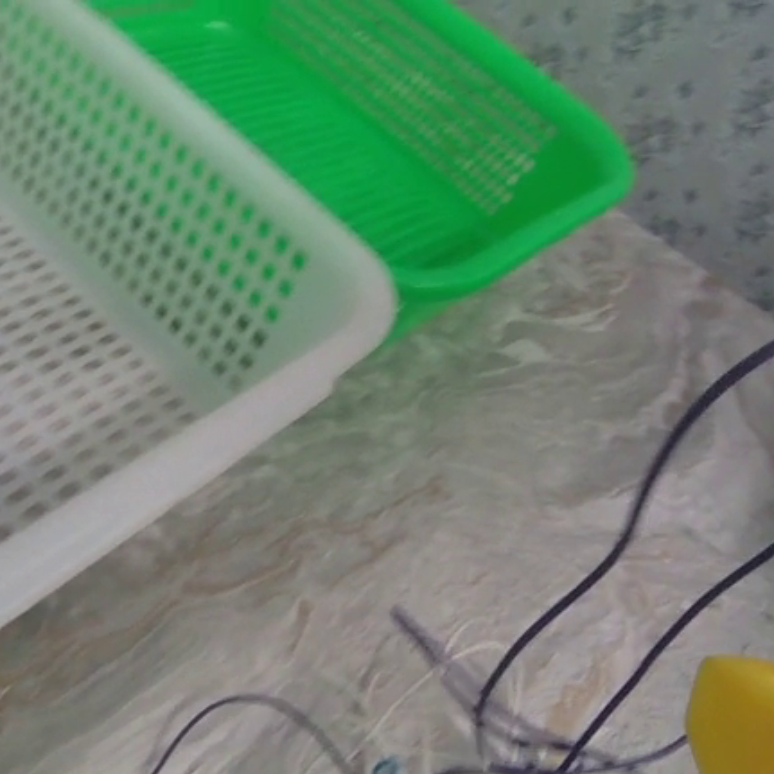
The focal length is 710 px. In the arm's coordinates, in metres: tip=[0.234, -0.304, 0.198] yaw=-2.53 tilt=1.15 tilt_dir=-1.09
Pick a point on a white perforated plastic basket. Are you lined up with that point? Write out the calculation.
White perforated plastic basket: pixel (40, 297)
Spot straight below the gripper: below the image
Error right in the image ≈ -0.101 m
Error up in the image ≈ 0.232 m
Image right, in the arm's axes = (cos(yaw), sin(yaw)) = (cos(-2.53), sin(-2.53)) = (-0.819, -0.574)
Image up, in the arm's axes = (-sin(yaw), cos(yaw)) = (0.574, -0.819)
Move = error right × image right + error up × image up = -0.101 × (-0.819, -0.574) + 0.232 × (0.574, -0.819) = (0.216, -0.132) m
Target = tip + move = (0.234, -0.304) + (0.216, -0.132) = (0.450, -0.436) m
Distance to move = √(0.216² + (-0.132)²) = 0.253 m
Lined up (within 0.02 m)? 0.253 ≥ 0.02, so no
